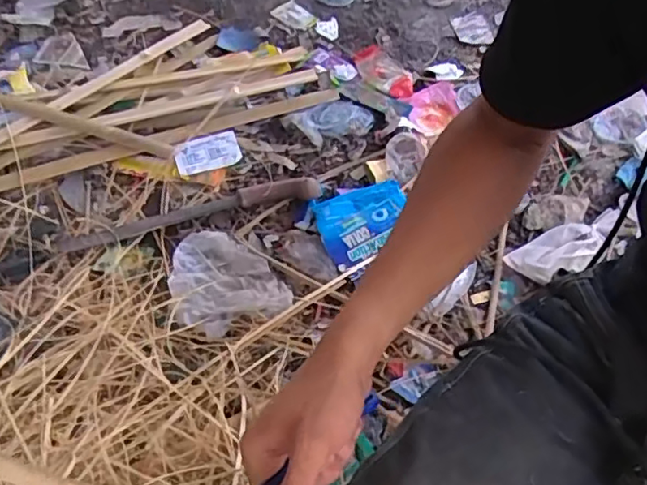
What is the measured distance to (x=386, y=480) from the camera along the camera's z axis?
42.1 cm

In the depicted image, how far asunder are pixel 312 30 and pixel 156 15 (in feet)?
1.07

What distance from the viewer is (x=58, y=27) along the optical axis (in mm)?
1210

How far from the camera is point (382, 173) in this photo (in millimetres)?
933

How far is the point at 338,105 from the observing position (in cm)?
104.6

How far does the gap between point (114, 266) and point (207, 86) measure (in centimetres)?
39.8

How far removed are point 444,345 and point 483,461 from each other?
0.37 m

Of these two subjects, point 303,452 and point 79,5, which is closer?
point 303,452

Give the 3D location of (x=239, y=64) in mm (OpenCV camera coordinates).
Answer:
(-157, -335, 1099)

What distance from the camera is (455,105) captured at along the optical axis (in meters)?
1.03

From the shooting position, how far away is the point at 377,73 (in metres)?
1.09

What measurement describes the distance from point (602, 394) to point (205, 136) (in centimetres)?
76.0

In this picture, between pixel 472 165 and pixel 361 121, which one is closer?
pixel 472 165

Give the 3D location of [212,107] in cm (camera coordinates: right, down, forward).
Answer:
(-19.5, -23.7, 102.8)

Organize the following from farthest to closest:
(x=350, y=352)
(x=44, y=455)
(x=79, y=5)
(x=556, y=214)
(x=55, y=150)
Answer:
(x=79, y=5) > (x=55, y=150) > (x=556, y=214) > (x=44, y=455) > (x=350, y=352)

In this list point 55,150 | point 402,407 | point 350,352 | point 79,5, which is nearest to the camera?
point 350,352

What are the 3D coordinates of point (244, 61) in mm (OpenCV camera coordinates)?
(-148, -342, 1102)

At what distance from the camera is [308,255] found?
0.86 metres

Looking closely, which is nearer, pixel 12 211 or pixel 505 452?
pixel 505 452

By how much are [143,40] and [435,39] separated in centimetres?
58.8

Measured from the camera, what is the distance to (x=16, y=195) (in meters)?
0.94

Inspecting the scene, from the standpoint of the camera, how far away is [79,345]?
0.71 meters

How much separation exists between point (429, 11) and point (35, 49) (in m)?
0.81
